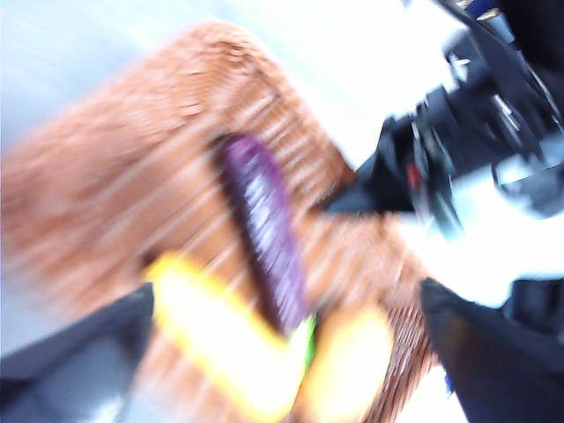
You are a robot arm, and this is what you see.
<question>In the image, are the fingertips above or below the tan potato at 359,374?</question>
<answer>above</answer>
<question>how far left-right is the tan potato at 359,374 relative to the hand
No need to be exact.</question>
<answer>0.01 m right</answer>
